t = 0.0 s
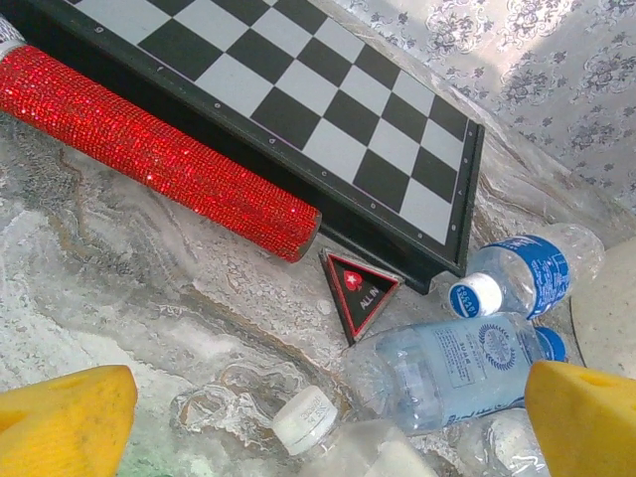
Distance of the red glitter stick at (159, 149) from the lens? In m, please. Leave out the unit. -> 0.213
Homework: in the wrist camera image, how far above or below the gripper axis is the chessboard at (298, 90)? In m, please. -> up by 0.048
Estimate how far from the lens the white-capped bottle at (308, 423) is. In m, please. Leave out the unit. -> 0.180
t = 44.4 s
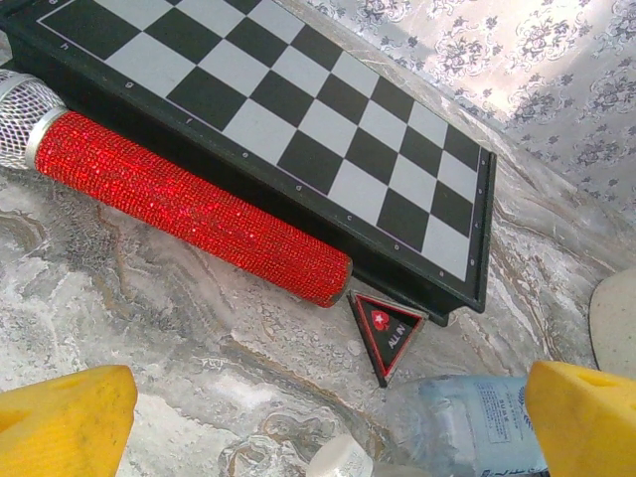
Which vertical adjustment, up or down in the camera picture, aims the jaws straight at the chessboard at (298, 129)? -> up
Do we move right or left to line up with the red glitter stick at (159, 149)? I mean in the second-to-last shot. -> left
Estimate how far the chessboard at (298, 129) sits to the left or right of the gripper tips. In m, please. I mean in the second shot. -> left by 0.021
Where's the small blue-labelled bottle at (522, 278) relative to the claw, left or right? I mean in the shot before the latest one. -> right
